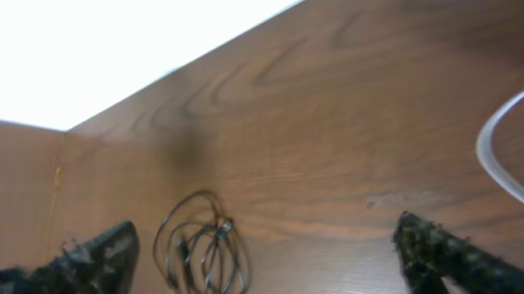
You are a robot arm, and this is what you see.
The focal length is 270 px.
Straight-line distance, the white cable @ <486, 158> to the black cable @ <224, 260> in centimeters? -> About 36.5 cm
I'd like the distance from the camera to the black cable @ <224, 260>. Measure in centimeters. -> About 42.3 cm
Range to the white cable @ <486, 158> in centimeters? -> About 24.8 cm
